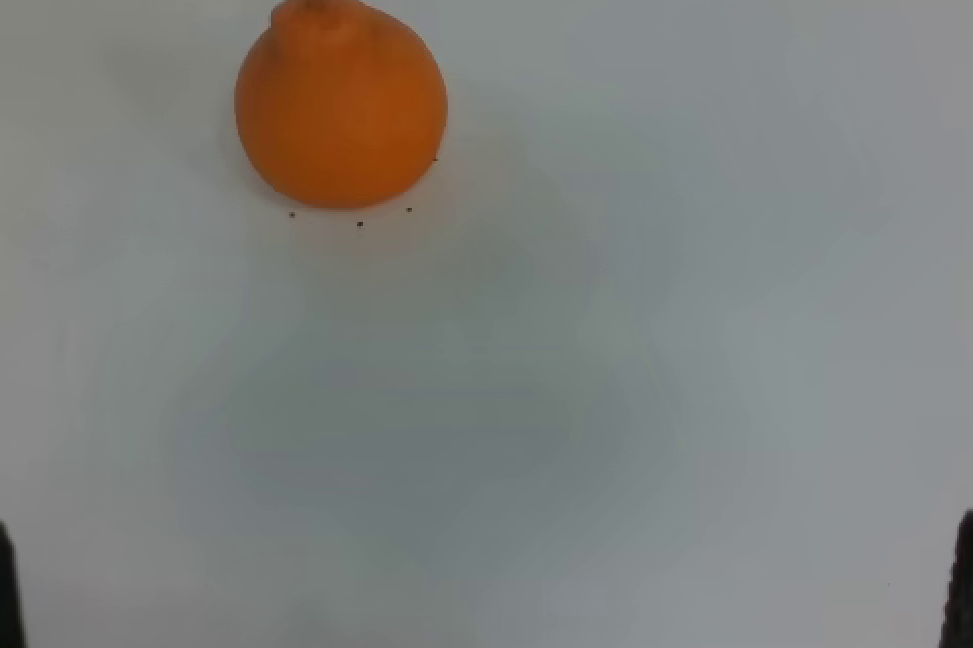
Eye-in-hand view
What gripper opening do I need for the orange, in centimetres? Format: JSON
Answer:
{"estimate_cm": 8.5}
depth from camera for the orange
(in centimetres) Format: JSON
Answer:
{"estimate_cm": 46.5}
